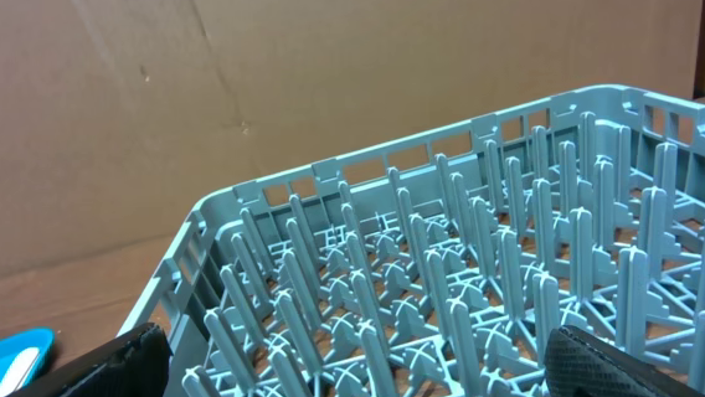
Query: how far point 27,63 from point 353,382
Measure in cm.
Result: roughly 59.7 centimeters
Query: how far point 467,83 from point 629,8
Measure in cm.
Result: roughly 23.1 centimeters
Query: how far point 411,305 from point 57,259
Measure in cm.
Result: roughly 65.4 centimeters
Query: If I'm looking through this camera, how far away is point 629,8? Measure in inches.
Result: Roughly 20.8 inches.
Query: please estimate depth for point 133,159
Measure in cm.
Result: Roughly 60.2 centimeters.
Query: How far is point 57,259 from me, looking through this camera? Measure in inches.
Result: Approximately 26.6 inches.
